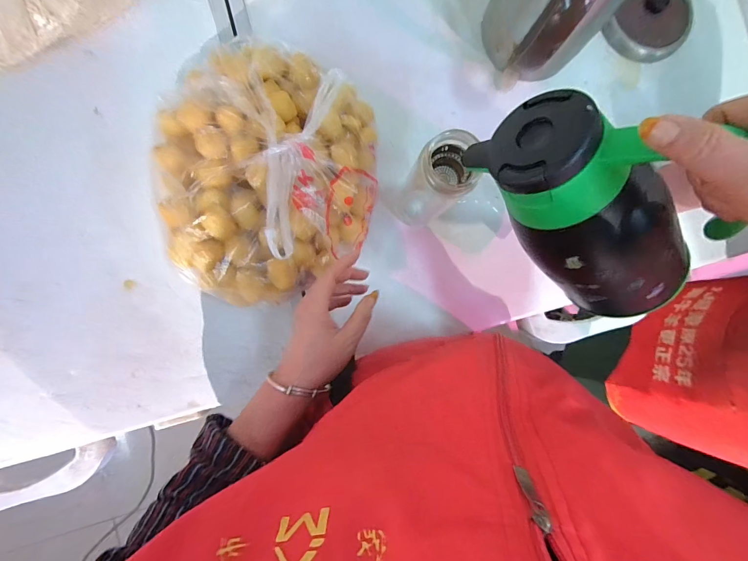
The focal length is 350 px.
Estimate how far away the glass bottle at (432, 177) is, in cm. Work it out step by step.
Endpoints: (467, 131), (412, 225)
Real size ≈ 13.2 cm
Apparent size = √((467 − 412)² + (225 − 131)²) = 109 px
Distance = focal length × real size / apparent size = 350 × 13.2 / 109 = 42.4 cm
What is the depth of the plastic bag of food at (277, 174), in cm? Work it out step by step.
Endpoints: (260, 42), (260, 303)
Real size ≈ 33.2 cm
Apparent size = 303 − 42 = 261 px
Distance = focal length × real size / apparent size = 350 × 33.2 / 261 = 44.5 cm
